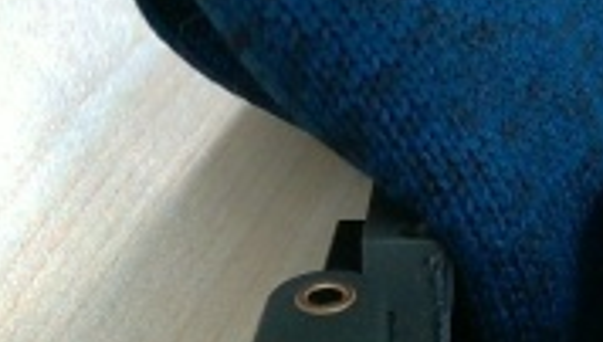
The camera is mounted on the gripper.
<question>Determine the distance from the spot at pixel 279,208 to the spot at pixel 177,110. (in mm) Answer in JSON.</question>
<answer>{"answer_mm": 26}</answer>
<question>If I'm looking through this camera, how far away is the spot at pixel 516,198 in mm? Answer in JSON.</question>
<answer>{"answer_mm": 79}</answer>
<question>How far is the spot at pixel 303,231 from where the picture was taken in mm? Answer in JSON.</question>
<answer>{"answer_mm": 139}</answer>
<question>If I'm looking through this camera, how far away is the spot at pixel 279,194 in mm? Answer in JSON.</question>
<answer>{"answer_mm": 140}</answer>
